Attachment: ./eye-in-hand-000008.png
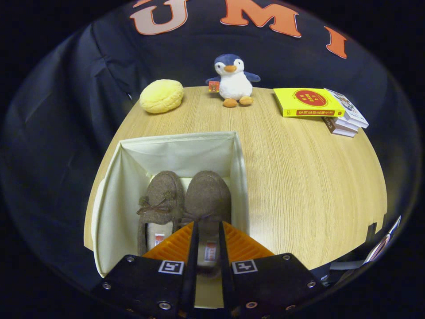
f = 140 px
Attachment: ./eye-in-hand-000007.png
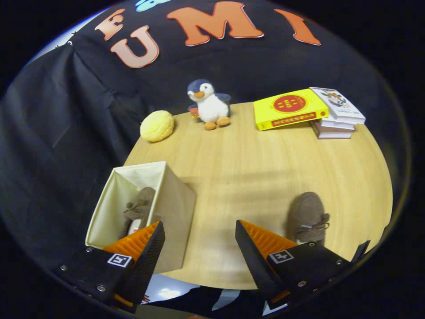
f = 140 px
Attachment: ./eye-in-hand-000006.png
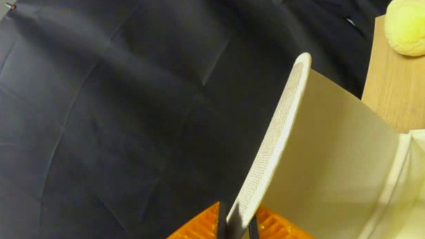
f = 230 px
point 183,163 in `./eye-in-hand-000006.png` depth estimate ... 78.5 centimetres
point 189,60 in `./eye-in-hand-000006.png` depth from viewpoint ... 78.6 centimetres
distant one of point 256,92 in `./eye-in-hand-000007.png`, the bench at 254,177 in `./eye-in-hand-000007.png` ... point 256,92 in `./eye-in-hand-000007.png`
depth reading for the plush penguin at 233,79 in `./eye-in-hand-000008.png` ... 42.0 centimetres
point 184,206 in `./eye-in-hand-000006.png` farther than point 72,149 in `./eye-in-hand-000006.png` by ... 10.4 centimetres
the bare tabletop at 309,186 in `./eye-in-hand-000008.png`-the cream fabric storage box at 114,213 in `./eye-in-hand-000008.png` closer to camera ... the cream fabric storage box
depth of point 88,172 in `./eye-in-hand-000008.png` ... 62.4 centimetres
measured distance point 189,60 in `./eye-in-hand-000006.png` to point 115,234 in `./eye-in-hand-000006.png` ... 80.1 centimetres
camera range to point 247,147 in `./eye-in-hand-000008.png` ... 39.0 centimetres
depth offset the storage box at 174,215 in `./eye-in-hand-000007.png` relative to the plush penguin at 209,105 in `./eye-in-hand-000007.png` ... -25.4 centimetres
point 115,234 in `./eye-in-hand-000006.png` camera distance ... 70.6 centimetres
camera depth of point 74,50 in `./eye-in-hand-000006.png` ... 68.3 centimetres
